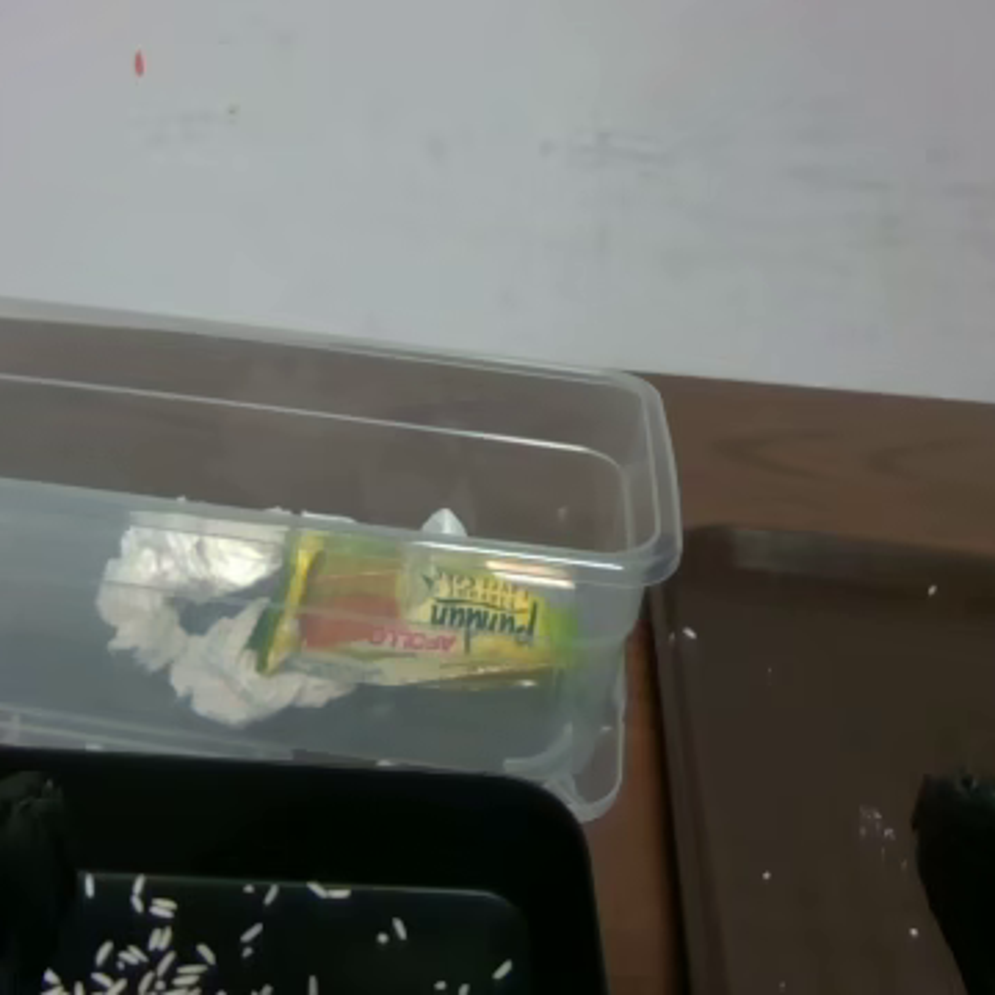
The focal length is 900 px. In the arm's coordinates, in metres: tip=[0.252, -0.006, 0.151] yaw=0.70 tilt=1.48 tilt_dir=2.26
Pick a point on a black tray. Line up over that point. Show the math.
Black tray: at (427, 827)
Going straight down, the gripper lands: below the picture
Gap right in the picture ≈ -0.001 m
Gap up in the picture ≈ 0.109 m
Picture right, in the arm's axes = (cos(yaw), sin(yaw)) = (cos(0.70), sin(0.70)) = (0.765, 0.644)
Picture up, in the arm's axes = (-sin(yaw), cos(yaw)) = (-0.644, 0.765)
Move = gap right × picture right + gap up × picture up = -0.001 × (0.765, 0.644) + 0.109 × (-0.644, 0.765) = (-0.071, 0.083) m
New position = tip + move = (0.252, -0.006) + (-0.071, 0.083) = (0.181, 0.077) m
Length of the move = √((-0.071)² + 0.083²) = 0.109 m
Lined up already (within 0.02 m)? 0.109 ≥ 0.02, so no
